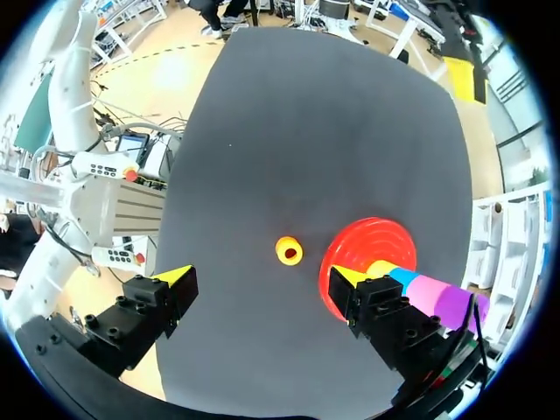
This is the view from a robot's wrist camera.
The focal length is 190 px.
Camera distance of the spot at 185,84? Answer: 125.3 centimetres.
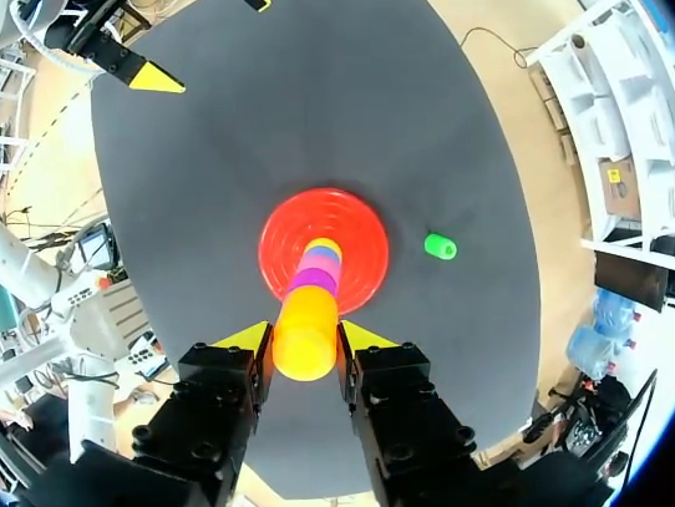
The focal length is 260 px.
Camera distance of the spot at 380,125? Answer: 32.1 centimetres.
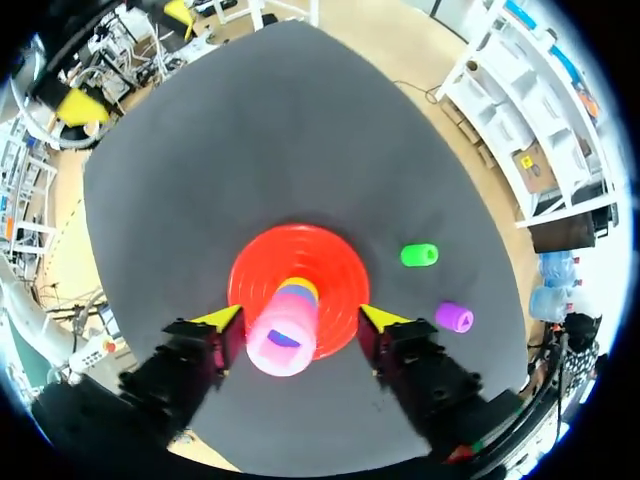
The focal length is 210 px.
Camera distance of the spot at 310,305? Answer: 14.8 centimetres.
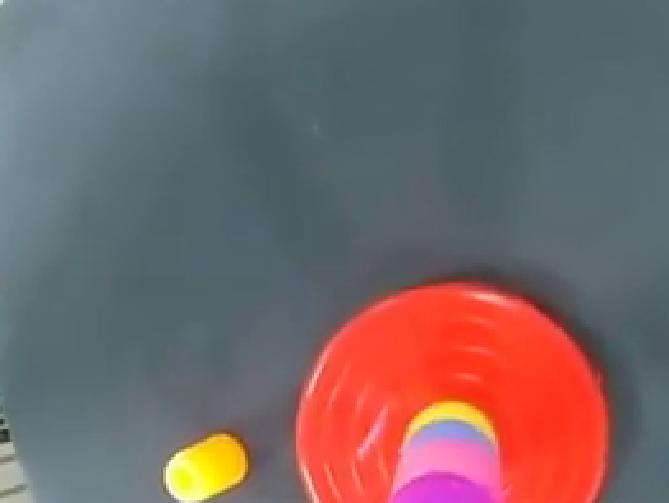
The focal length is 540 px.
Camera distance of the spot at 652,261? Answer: 27.1 centimetres.
